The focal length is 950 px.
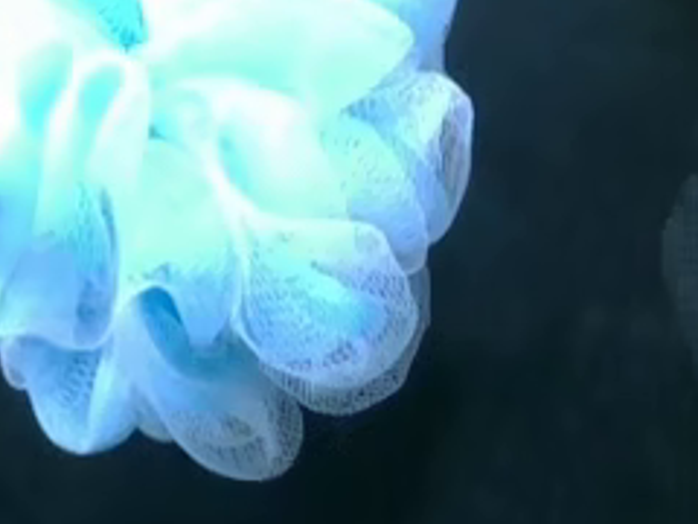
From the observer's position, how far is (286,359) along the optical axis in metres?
0.17

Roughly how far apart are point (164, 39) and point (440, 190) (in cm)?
6.4

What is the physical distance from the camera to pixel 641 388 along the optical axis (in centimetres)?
24.1

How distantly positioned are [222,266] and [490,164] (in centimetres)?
12.2

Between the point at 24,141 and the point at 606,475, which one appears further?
the point at 606,475

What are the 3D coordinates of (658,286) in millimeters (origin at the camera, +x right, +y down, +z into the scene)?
(78, 6, 250)

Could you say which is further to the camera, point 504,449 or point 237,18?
point 504,449

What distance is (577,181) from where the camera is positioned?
0.26 m

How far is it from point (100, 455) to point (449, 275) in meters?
0.10

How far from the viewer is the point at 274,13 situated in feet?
0.60

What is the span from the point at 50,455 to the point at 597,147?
17.1 centimetres

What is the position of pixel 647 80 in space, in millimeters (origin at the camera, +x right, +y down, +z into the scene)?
(83, -51, 274)

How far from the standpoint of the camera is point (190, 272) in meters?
0.17

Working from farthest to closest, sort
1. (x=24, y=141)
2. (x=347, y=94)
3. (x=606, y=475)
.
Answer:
(x=606, y=475) → (x=347, y=94) → (x=24, y=141)

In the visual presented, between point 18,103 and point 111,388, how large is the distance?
0.06 meters

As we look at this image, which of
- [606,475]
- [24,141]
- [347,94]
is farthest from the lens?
[606,475]

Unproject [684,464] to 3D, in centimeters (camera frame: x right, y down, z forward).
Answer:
(7.9, 4.8, 23.2)

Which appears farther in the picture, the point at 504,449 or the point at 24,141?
the point at 504,449

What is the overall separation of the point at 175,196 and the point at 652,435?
13.7 centimetres

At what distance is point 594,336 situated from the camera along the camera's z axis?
247 mm

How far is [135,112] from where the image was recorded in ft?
0.55

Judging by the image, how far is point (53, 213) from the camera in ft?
0.54

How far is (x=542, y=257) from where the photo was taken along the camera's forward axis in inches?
10.11
